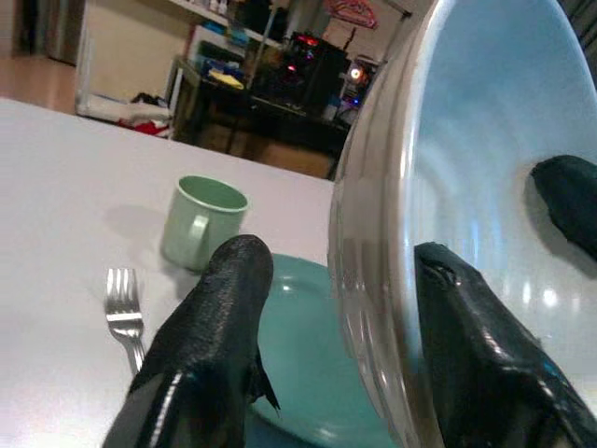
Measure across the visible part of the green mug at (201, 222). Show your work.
Actual size ≈ 10.4 cm
Edges: (184, 267), (218, 181)
Size in pixels = √((218 - 184)² + (267 - 181)²) = 92 px
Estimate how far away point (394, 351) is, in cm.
7.6
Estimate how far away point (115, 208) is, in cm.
44.4
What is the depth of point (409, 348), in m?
0.073
